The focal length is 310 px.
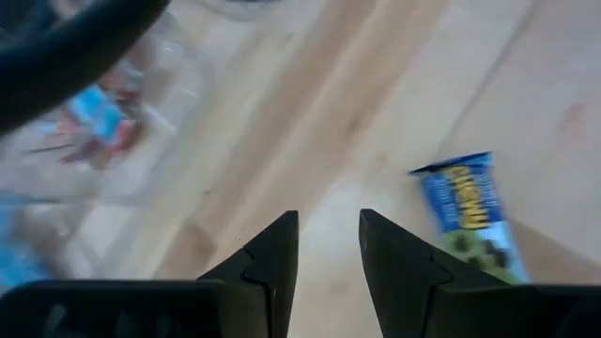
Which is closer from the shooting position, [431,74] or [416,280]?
[416,280]

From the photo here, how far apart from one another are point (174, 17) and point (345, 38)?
182mm

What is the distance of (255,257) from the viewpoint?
6.9 cm

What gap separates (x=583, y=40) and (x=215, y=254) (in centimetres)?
25.5

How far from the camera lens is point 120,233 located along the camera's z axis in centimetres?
25.2

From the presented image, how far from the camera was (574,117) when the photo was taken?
0.513ft

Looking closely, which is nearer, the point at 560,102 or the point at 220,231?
the point at 560,102

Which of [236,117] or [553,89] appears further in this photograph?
[236,117]

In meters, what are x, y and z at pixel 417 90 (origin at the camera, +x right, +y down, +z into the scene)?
(0.072, -0.051, 0.190)

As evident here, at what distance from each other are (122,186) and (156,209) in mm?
48

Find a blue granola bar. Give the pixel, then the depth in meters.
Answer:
[467, 223], 0.149 meters

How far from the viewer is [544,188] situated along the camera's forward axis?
0.154 metres

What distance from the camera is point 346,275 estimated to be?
179 mm

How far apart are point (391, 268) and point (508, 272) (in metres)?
0.098

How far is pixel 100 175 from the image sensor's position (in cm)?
27.8

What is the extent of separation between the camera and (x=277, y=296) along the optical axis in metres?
0.068

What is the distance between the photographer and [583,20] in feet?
0.543

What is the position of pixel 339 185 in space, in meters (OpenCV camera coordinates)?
(0.023, 0.008, 0.194)
